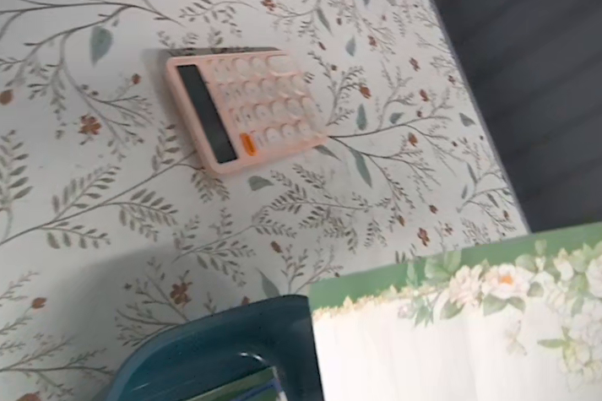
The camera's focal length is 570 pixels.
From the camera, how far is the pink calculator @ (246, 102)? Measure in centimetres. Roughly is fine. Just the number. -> 44
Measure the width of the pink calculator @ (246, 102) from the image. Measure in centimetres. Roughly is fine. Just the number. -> 9
